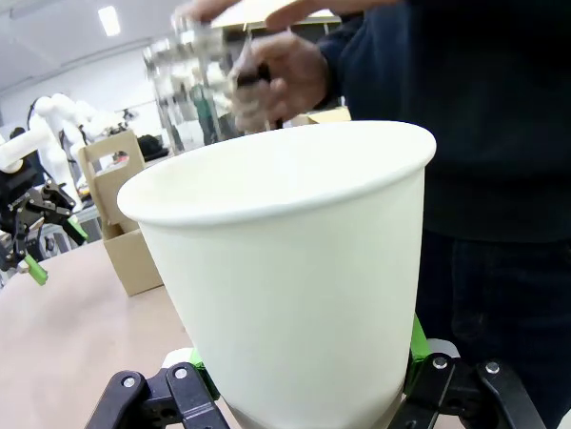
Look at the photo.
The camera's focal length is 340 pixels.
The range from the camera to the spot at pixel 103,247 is 0.694m.
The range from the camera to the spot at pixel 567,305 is 0.201m.
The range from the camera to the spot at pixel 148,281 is 0.470m.
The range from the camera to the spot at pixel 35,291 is 0.542m.
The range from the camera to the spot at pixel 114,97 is 5.381m.
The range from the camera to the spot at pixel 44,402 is 0.263m.
